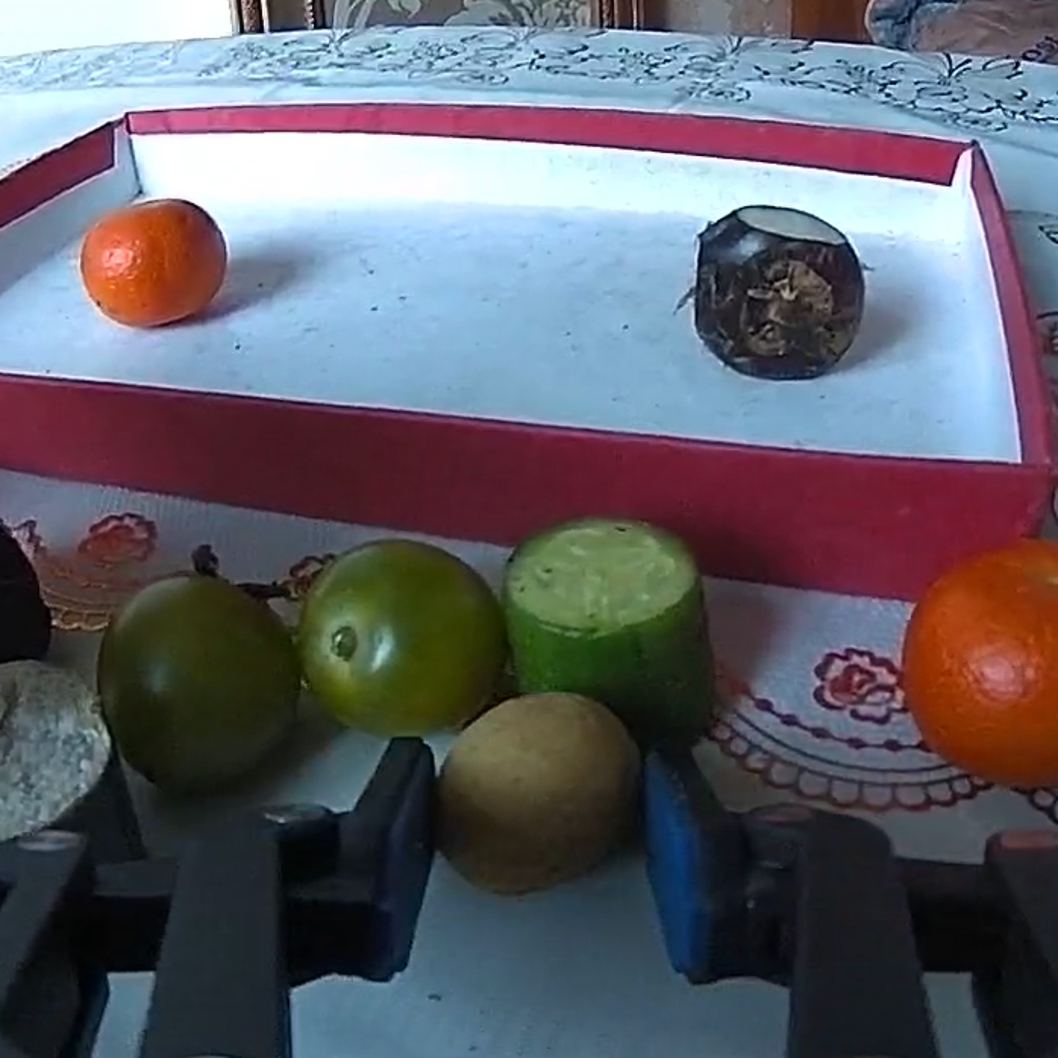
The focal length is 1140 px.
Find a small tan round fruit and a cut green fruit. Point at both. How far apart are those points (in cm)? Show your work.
Small tan round fruit: pixel (541, 776), depth ≈ 13.5 cm
Cut green fruit: pixel (600, 599), depth ≈ 17.5 cm
Gap in the image plane ≈ 2.0 cm
Depth gap = 17.5 - 13.5 = 4.0 cm
Distance = sqrt(gap in the image plane^2 + depth gap^2) = sqrt(2.0^2 + 4.0^2) = 4.5 cm
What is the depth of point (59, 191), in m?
0.381
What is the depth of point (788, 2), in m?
1.222
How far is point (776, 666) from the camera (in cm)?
20.0
